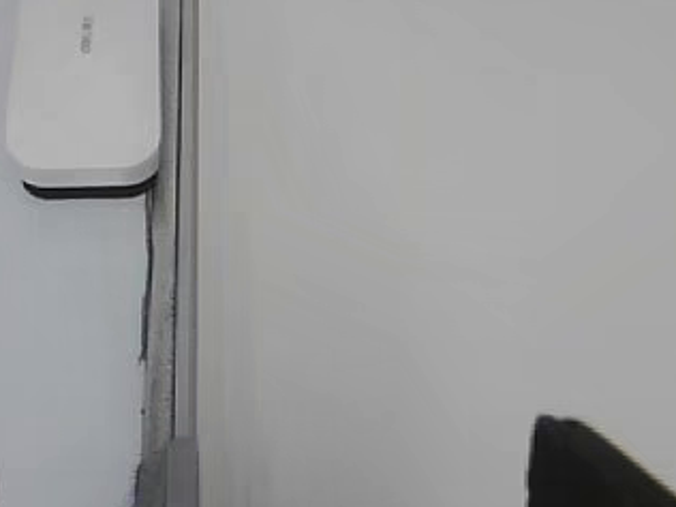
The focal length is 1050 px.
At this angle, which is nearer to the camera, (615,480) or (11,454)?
(615,480)

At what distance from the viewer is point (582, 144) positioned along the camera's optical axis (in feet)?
1.55

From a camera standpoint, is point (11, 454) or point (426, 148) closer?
point (11, 454)

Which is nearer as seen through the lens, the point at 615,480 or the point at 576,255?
the point at 615,480

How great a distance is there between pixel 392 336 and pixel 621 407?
8.6cm

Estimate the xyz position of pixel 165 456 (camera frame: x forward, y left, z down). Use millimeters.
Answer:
(343, 57, 67)

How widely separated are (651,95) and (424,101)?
10.5cm

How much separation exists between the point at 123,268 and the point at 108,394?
2.16 inches

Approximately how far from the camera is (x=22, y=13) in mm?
451

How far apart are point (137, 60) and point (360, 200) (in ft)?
0.35

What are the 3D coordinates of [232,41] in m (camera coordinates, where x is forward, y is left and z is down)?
(0.494, 0.050, -0.100)

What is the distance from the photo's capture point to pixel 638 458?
1.233ft

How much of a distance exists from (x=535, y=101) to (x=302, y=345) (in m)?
0.17

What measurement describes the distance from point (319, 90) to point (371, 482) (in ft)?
0.64

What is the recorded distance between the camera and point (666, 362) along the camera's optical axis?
403 millimetres

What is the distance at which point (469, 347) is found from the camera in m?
0.40

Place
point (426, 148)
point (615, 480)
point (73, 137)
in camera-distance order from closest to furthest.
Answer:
point (615, 480)
point (73, 137)
point (426, 148)

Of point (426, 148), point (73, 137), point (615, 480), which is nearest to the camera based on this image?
point (615, 480)

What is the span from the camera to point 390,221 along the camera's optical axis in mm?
434

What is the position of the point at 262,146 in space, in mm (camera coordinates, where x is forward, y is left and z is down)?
(454, 33, -46)

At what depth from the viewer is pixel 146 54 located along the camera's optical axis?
0.43 metres

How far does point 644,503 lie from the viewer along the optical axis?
3.94 inches

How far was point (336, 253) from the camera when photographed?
0.42 meters
